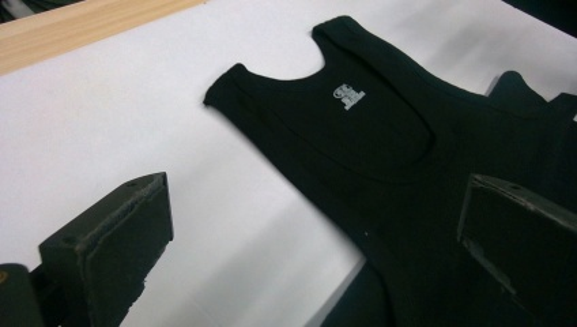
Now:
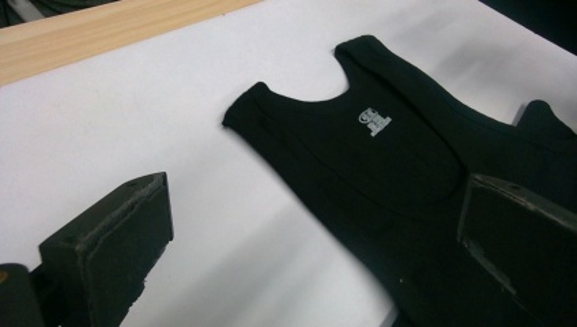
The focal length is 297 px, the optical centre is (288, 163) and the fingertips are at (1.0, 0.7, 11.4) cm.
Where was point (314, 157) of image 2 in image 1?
[290, 130]
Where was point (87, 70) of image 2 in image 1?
[78, 59]
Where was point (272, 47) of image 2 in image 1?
[251, 30]
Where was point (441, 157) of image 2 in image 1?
[412, 126]
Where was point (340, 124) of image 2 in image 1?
[316, 100]
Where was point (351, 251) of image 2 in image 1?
[326, 214]
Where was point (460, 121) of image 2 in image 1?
[432, 93]
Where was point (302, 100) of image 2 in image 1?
[280, 79]
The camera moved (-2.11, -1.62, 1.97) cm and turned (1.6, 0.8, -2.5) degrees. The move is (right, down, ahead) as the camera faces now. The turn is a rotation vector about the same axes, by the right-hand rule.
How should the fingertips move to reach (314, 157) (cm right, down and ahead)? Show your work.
Same point in image 1: (290, 130)
Lens distortion: small
Corrected for the turn = (290, 130) rotated by (-1.6, -0.8, 2.5) degrees = (287, 138)
Parallax in x = 287 - 314 = -27 px
Pixels from centre = 287 - 288 = -1 px
Depth = (focal length × move right - pixels from centre × move ahead) / parallax = (297 × (-2.11) - (-1) × 1.97) / (-27) = (-626.67 - (-1.97)) / (-27) = -624.7 / (-27) = 23.1 cm
Right of the camera = (x - centre x) × depth / focal length = (314 - 288) × 23.1 / 297 = 2.0 cm
Down from the camera = (y - centre y) × depth / focal length = (157 - 163) × 23.1 / 297 = -0.5 cm
From the fingertips = (right, down, depth) - fingertips = (2.0, -0.5, 23.1) - (1.0, 0.7, 11.4) = (1.0, -1.2, 11.7) cm
Between the fingers? no
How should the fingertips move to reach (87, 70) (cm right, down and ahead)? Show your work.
Same point in image 1: (78, 59)
Lens distortion: small
Corrected for the turn = (78, 59) rotated by (-1.6, -0.8, 2.5) degrees = (78, 58)
Parallax in y = 58 - 70 = -12 px
Pixels from centre = 58 - 163 = -105 px
Depth = (focal length × move down - pixels from centre × move ahead) / parallax = (297 × (-1.62) - (-105) × 1.97) / (-12) = (-481.14 - (-206.85)) / (-12) = -274.29 / (-12) = 22.9 cm
Right of the camera ≈ -15.7 cm
Down from the camera ≈ -7.3 cm
From the fingertips = (right, down, depth) - fingertips = (-15.7, -7.3, 22.9) - (1.0, 0.7, 11.4) = (-16.7, -8.0, 11.5) cm
Between the fingers? no
